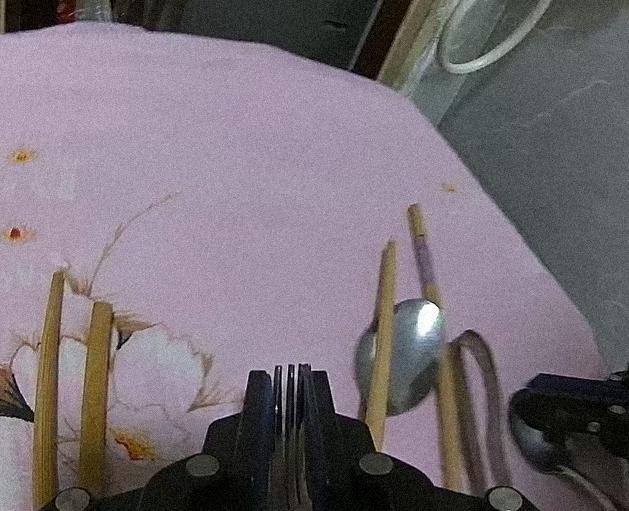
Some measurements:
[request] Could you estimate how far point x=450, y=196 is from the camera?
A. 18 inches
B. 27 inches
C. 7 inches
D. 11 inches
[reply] D
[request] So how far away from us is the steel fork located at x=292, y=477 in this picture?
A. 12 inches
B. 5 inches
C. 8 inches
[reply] B
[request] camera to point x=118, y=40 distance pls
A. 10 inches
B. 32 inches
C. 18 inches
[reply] A
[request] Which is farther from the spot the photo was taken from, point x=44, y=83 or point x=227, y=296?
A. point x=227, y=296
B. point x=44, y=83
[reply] B
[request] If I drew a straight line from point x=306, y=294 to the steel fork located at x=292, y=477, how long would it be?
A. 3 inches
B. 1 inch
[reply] A
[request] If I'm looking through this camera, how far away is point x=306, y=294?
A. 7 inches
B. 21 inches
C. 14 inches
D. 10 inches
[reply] A
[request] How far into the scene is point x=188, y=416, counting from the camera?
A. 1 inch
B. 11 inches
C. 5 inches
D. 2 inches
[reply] C
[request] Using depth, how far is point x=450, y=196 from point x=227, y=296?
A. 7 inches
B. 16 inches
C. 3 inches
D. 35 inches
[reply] A
